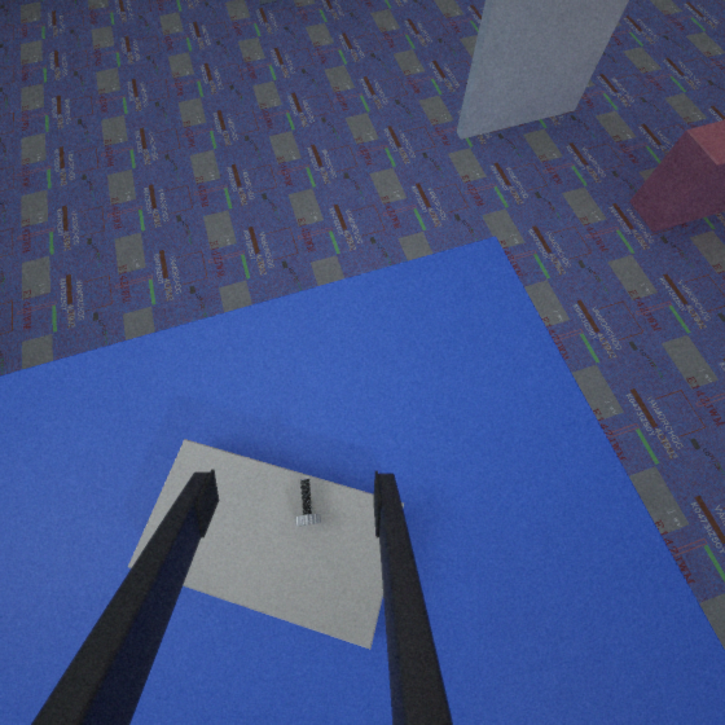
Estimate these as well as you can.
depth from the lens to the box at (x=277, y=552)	22.6 cm
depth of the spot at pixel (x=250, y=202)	155.9 cm
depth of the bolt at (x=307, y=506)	22.6 cm
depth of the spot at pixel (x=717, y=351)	129.7 cm
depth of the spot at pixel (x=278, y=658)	23.0 cm
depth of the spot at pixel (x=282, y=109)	175.1 cm
